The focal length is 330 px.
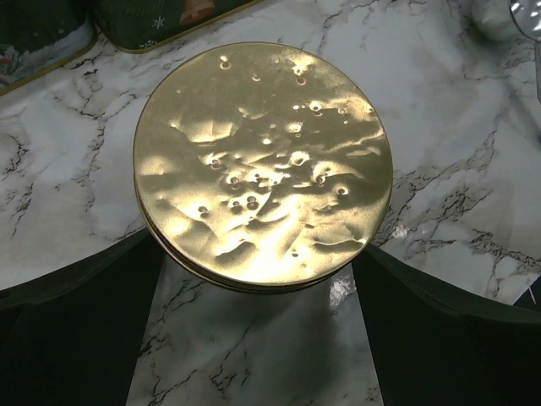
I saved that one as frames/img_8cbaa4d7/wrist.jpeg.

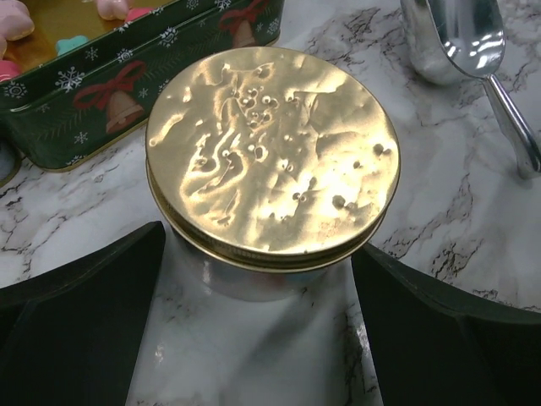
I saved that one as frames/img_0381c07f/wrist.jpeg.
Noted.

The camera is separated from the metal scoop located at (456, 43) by 0.192 meters.
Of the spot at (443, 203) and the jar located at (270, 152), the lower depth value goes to the jar located at (270, 152).
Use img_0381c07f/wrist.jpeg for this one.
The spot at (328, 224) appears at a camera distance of 0.094 meters.
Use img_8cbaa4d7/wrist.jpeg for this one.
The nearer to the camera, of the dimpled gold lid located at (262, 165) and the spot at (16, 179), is the dimpled gold lid located at (262, 165).
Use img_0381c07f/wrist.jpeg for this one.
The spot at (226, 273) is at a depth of 0.114 meters.
